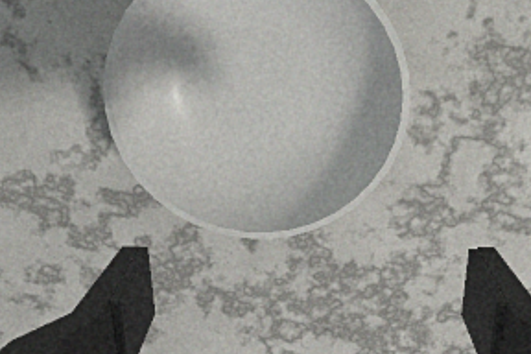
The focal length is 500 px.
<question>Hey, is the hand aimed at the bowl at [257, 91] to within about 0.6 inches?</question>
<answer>Nope</answer>
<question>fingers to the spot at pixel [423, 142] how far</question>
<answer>The gap between the jaw tips and the spot at pixel [423, 142] is about 5.0 inches.</answer>
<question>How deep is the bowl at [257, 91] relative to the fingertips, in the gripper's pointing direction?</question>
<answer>Measured along the approach axis, the fingertips are short of the bowl at [257, 91] by 4.4 inches.</answer>
